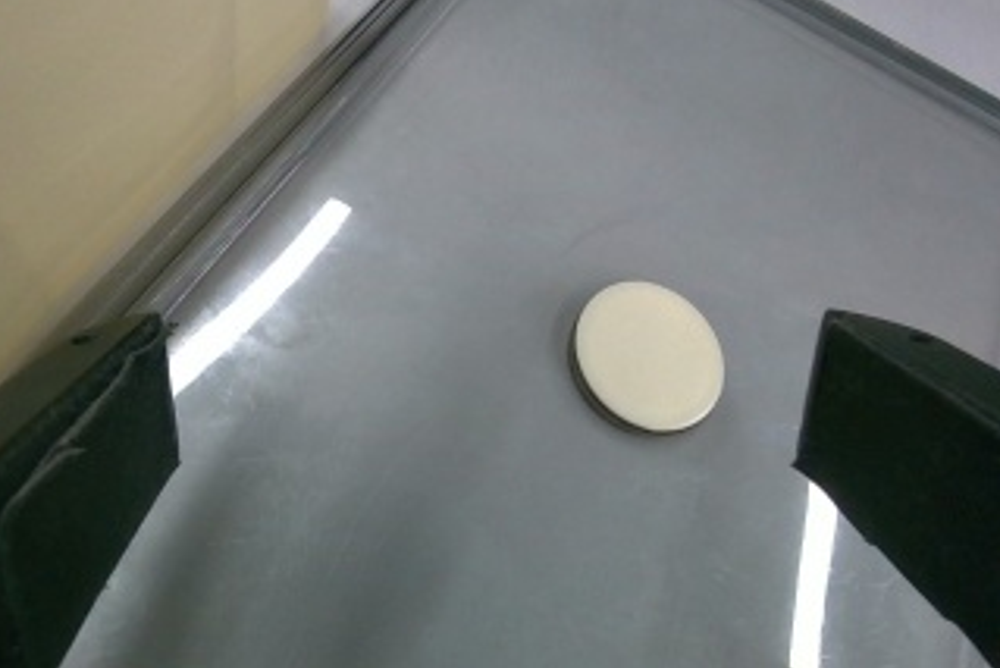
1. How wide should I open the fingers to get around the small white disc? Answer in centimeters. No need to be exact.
3 cm, roughly.
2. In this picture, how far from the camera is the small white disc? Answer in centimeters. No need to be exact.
Roughly 15 cm.
